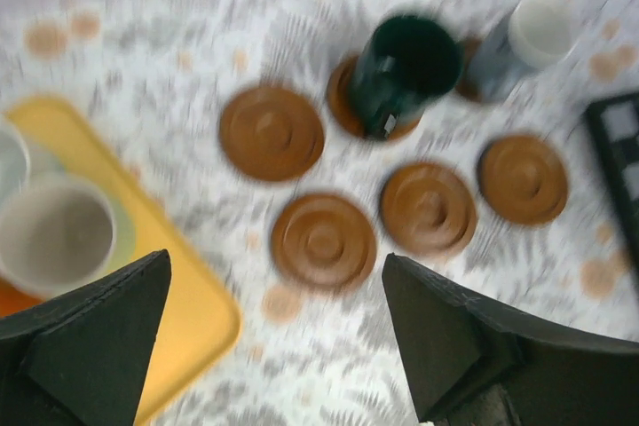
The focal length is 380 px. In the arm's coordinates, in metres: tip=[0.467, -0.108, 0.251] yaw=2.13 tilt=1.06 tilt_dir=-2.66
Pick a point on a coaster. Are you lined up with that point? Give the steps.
Coaster: at (271, 126)
Where the gripper would land if lowered vertically: (246, 277)
Offset right in the image ≈ 0.022 m
Offset up in the image ≈ 0.154 m
Image right, in the arm's axes = (cos(yaw), sin(yaw)) = (cos(2.13), sin(2.13)) = (-0.531, 0.848)
Image up, in the arm's axes = (-sin(yaw), cos(yaw)) = (-0.848, -0.531)
Move = offset right × image right + offset up × image up = 0.022 × (-0.531, 0.848) + 0.154 × (-0.848, -0.531) = (-0.142, -0.063) m
Goal = tip + move = (0.467, -0.108) + (-0.142, -0.063) = (0.325, -0.171) m
Length of the move = √((-0.142)² + (-0.063)²) = 0.155 m
Lined up (within 0.02 m)? 0.155 ≥ 0.02, so no
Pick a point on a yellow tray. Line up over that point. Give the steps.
Yellow tray: at (201, 324)
Where the gripper would land if lowered vertically: (246, 277)
Offset right in the image ≈ -0.043 m
Offset up in the image ≈ -0.045 m
Image right, in the arm's axes = (cos(yaw), sin(yaw)) = (cos(2.13), sin(2.13)) = (-0.531, 0.848)
Image up, in the arm's axes = (-sin(yaw), cos(yaw)) = (-0.848, -0.531)
Move = offset right × image right + offset up × image up = -0.043 × (-0.531, 0.848) + (-0.045) × (-0.848, -0.531) = (0.061, -0.013) m
Goal = tip + move = (0.467, -0.108) + (0.061, -0.013) = (0.528, -0.121) m
Length of the move = √(0.061² + (-0.013)²) = 0.062 m
Lined up to begin with (within 0.02 m)? 0.062 ≥ 0.02, so no
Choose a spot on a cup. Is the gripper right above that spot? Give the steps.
Cup: at (409, 64)
Where the gripper would land if lowered vertically: (246, 277)
Offset right in the image ≈ 0.164 m
Offset up in the image ≈ 0.221 m
Image right, in the arm's axes = (cos(yaw), sin(yaw)) = (cos(2.13), sin(2.13)) = (-0.531, 0.848)
Image up, in the arm's axes = (-sin(yaw), cos(yaw)) = (-0.848, -0.531)
Move = offset right × image right + offset up × image up = 0.164 × (-0.531, 0.848) + 0.221 × (-0.848, -0.531) = (-0.274, 0.022) m
Goal = tip + move = (0.467, -0.108) + (-0.274, 0.022) = (0.193, -0.086) m
Length of the move = √((-0.274)² + 0.022²) = 0.275 m
Lined up (within 0.02 m)? 0.275 ≥ 0.02, so no
